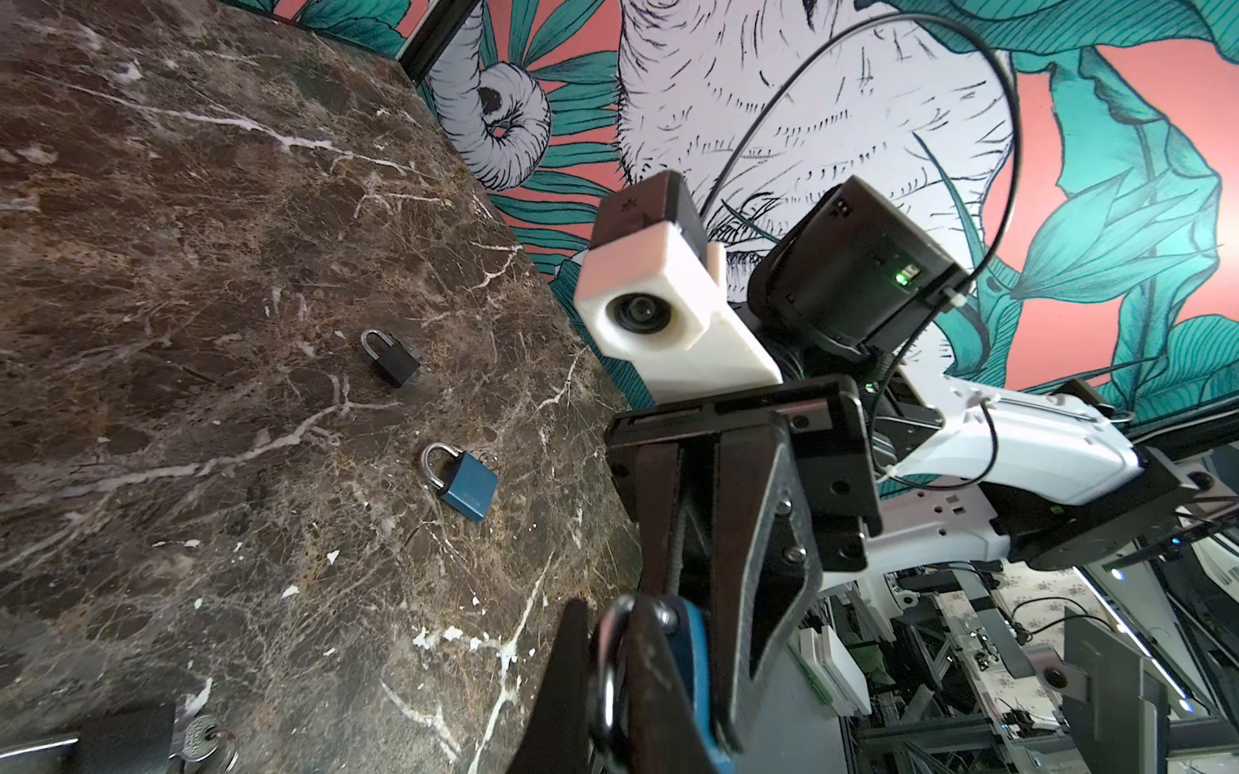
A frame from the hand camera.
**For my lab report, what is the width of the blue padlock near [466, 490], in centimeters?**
4.2cm.

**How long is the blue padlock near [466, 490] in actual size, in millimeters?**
70mm.

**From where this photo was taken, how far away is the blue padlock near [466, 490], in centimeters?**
36.4cm.

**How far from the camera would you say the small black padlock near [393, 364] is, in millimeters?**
370mm.

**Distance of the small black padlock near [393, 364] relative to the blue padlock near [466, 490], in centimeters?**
11.8cm.

